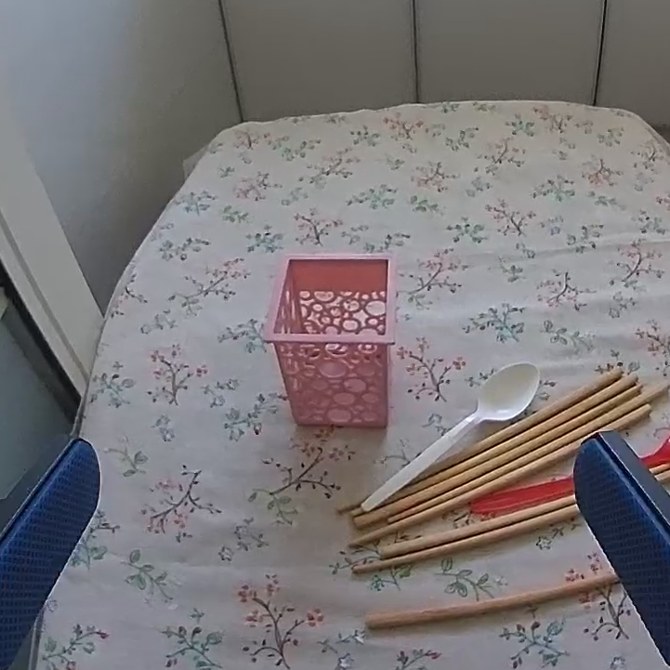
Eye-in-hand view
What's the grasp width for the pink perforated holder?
approx. 7.5 cm

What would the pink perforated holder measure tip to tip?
approx. 12.0 cm

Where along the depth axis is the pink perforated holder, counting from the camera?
approx. 42.0 cm

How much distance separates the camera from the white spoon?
approx. 40.4 cm

